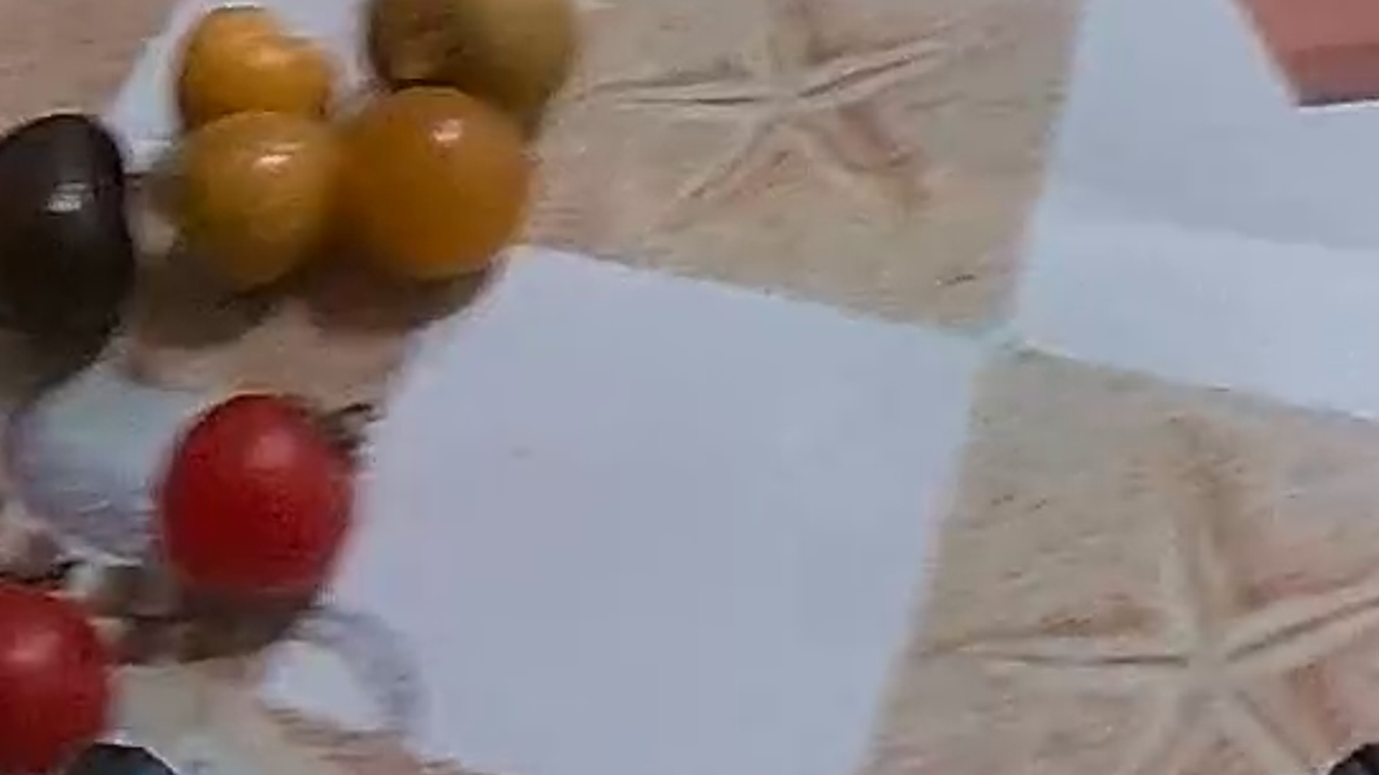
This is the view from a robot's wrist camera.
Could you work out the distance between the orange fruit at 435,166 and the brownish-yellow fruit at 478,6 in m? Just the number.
0.023
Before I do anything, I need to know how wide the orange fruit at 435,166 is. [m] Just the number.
0.022
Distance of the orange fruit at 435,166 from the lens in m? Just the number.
0.176
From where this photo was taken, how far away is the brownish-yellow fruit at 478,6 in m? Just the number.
0.185
